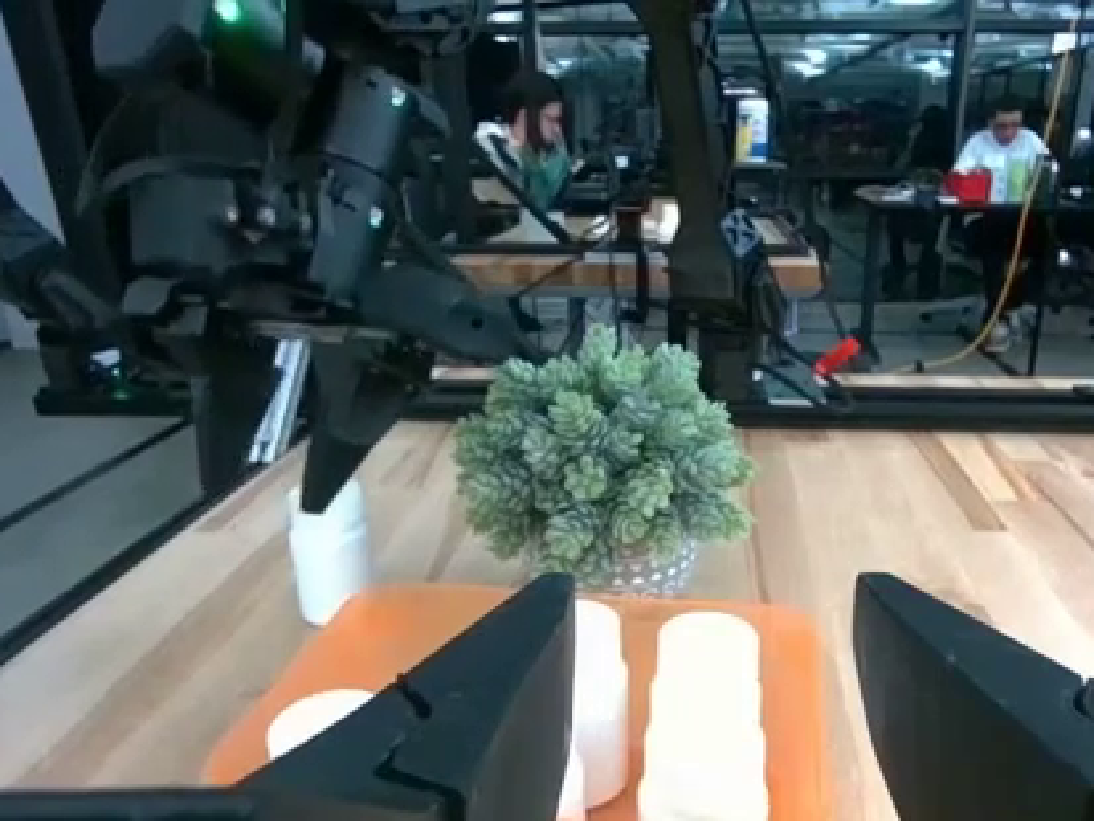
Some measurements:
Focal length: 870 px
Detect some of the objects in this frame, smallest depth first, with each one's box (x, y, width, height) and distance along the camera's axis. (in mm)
1. green potted plant: [456, 326, 296, 270]; 393 mm
2. white bottle: [289, 479, 84, 146]; 438 mm
3. office desk: [453, 199, 368, 100]; 1731 mm
4. red box: [946, 169, 47, 35]; 3406 mm

